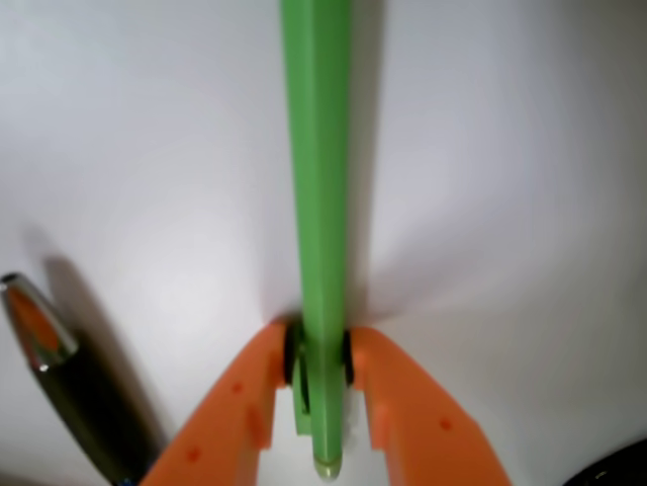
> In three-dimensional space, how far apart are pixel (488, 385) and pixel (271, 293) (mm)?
64
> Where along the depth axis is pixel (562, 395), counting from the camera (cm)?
9.7
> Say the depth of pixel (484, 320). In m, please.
0.076
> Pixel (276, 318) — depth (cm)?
7.0
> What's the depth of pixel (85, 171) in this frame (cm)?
5.0
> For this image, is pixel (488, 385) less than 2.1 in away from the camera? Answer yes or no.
No.
